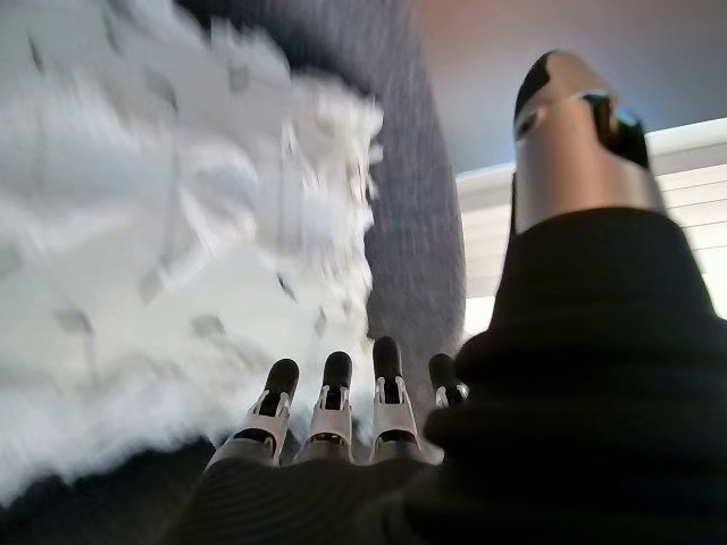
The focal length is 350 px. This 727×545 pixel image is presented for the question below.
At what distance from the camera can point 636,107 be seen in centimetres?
75.4

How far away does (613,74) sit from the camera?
0.74m

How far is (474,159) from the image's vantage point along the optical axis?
0.86m

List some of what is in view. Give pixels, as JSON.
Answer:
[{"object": "fringe", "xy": [149, 227]}]
